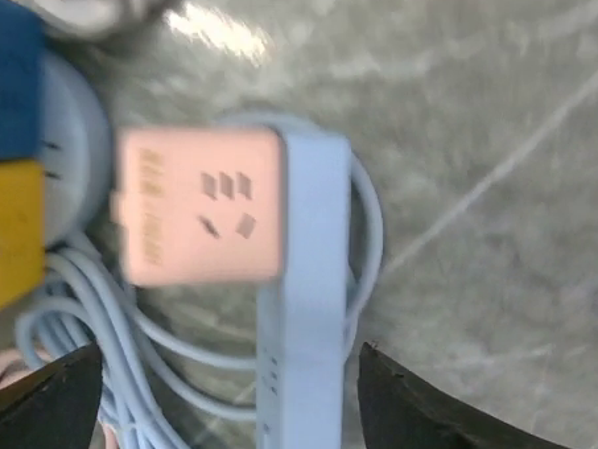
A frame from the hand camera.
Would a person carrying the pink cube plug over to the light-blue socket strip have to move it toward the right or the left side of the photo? right
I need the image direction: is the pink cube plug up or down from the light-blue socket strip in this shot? up
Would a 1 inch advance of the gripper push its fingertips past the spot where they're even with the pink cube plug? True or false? false
